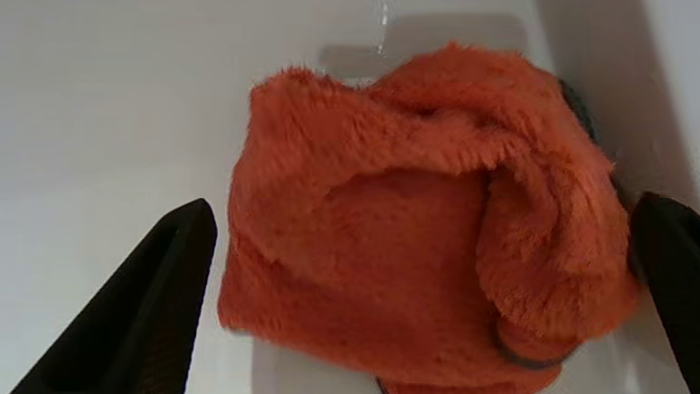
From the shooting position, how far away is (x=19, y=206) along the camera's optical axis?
21.4 cm

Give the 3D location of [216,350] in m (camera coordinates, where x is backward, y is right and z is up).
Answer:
(-0.199, -0.045, -0.053)

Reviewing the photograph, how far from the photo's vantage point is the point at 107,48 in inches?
8.95

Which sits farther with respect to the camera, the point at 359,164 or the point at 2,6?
the point at 2,6

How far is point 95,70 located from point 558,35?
166mm

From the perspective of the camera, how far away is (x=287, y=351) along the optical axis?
0.651 ft

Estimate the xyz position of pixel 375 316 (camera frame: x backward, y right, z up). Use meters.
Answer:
(-0.167, 0.008, -0.035)

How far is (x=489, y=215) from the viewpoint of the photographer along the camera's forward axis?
14.4 cm

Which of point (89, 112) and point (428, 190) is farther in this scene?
point (89, 112)

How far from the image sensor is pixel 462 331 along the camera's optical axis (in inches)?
6.29

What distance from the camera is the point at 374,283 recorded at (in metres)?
0.164

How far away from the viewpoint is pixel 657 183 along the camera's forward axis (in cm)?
15.2

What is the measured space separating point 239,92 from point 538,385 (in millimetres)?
143

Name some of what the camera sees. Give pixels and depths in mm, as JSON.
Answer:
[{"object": "towel", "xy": [416, 251], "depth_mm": 158}]

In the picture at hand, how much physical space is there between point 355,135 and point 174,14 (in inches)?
4.94

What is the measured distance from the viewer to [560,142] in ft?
0.422

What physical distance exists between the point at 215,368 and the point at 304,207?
79mm

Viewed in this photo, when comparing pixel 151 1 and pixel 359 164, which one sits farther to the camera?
pixel 151 1
